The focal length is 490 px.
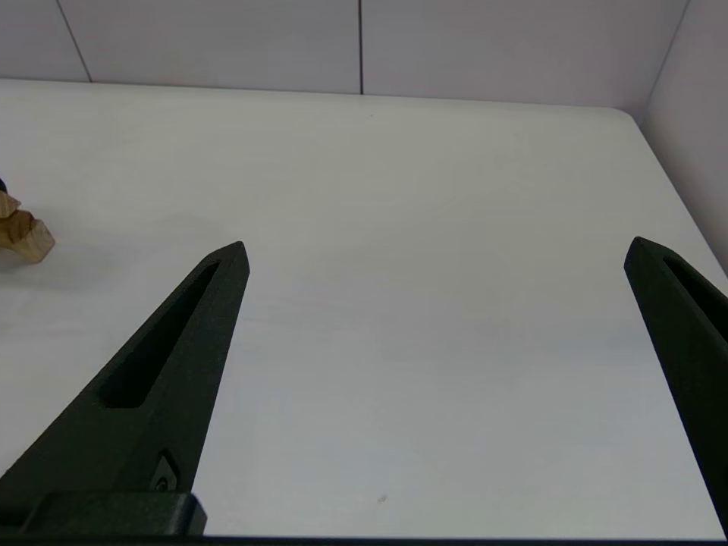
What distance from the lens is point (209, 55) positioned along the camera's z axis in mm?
698

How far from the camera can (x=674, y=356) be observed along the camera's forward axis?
0.320 ft

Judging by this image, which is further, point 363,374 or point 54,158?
point 54,158

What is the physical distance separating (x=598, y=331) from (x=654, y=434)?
9.1 centimetres

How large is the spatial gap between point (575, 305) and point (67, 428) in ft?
1.323

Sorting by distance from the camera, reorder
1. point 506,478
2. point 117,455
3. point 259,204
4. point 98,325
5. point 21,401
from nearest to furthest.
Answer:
1. point 117,455
2. point 506,478
3. point 21,401
4. point 98,325
5. point 259,204

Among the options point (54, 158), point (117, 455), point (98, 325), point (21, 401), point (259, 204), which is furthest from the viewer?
point (54, 158)

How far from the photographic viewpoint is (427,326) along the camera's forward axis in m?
0.395

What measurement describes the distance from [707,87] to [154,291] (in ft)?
2.049

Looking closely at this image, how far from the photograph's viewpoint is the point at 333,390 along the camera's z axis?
1.159 ft

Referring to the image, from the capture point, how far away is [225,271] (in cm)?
11.0

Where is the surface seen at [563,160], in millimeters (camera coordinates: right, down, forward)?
(243, -137, 583)

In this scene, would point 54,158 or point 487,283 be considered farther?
point 54,158

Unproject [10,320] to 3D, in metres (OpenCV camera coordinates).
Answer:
(-0.286, 0.039, 0.410)

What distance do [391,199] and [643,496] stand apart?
13.85 inches

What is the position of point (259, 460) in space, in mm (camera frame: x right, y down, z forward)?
(-66, 120, 316)

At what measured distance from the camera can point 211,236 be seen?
48.4 centimetres

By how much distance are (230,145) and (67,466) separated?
23.24 inches

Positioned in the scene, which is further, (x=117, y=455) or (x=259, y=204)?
(x=259, y=204)

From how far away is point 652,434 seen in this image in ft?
1.050

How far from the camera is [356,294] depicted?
423 mm

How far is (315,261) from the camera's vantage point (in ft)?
1.494

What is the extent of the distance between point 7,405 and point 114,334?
80mm
